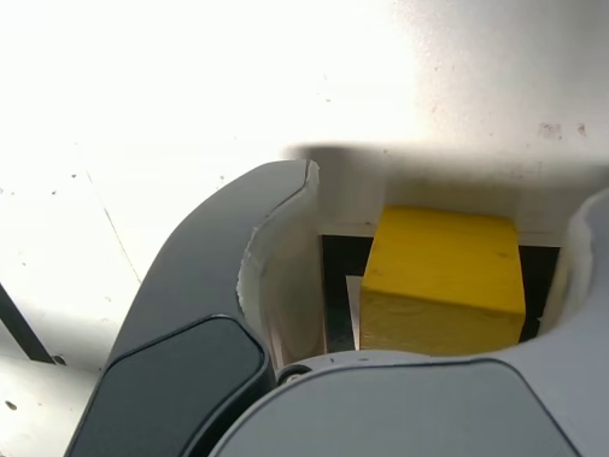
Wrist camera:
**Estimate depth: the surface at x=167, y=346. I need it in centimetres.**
about 7.3 cm

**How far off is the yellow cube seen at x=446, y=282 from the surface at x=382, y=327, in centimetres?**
about 2.1 cm

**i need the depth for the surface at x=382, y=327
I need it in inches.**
about 4.9 in

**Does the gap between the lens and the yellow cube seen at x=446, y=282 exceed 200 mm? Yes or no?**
no

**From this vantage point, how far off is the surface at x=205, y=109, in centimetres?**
about 15.0 cm

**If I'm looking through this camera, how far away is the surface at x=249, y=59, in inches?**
about 5.4 in

